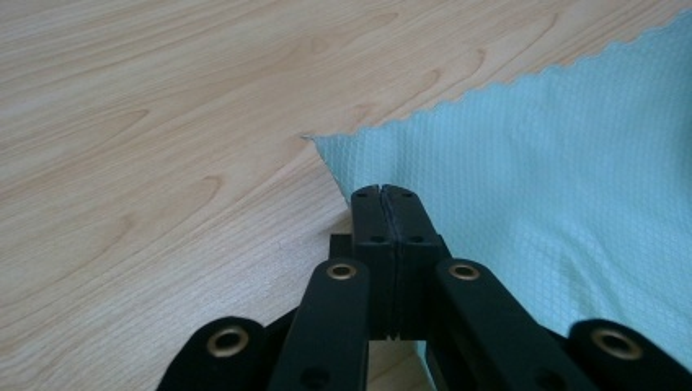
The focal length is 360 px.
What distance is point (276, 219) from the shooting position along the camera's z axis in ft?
0.520

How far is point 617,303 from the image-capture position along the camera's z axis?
0.399ft

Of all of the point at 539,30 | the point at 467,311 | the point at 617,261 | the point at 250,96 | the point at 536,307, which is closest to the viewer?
the point at 467,311

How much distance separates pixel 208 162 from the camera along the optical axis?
175 millimetres

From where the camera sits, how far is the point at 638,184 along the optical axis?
0.527 ft

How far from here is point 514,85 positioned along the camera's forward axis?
0.625 feet

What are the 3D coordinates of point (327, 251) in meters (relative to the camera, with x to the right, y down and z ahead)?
(-0.008, 0.024, 0.151)

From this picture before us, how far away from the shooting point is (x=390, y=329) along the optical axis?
0.080 meters

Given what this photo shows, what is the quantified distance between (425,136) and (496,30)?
10.5 centimetres

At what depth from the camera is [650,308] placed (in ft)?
0.419

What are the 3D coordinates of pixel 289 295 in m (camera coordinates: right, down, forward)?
(-0.023, 0.040, 0.141)

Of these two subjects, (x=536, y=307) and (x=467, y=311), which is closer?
(x=467, y=311)

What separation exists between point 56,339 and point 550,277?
0.618 feet

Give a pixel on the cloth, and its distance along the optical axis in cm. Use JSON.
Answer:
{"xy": [529, 181], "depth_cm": 16.3}

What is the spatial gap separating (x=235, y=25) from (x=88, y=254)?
0.162 metres

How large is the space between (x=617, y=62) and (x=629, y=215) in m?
0.094

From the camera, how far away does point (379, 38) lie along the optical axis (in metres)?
0.219

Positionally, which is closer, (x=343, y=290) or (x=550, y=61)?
(x=343, y=290)
